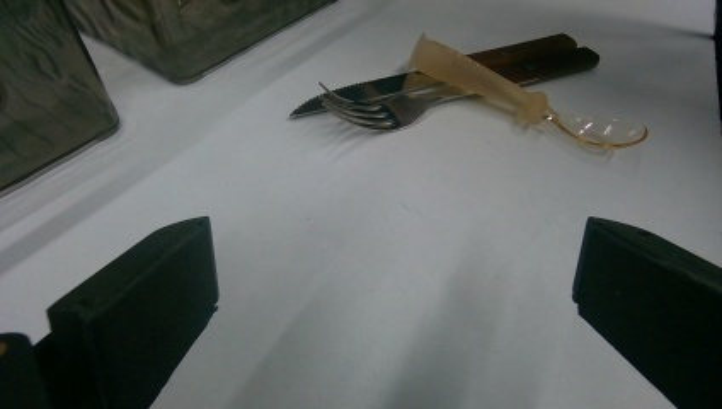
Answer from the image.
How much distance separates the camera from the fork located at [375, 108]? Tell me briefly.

19.4 cm.

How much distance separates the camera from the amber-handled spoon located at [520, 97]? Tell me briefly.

19.9 cm.

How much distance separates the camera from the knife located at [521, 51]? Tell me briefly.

23.3 cm.

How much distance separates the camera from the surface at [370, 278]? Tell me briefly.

13.9 cm.

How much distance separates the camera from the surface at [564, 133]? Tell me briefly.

20.4 cm.

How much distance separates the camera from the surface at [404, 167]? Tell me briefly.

17.6 cm.

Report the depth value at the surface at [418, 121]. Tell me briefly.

I'd estimate 19.8 cm.

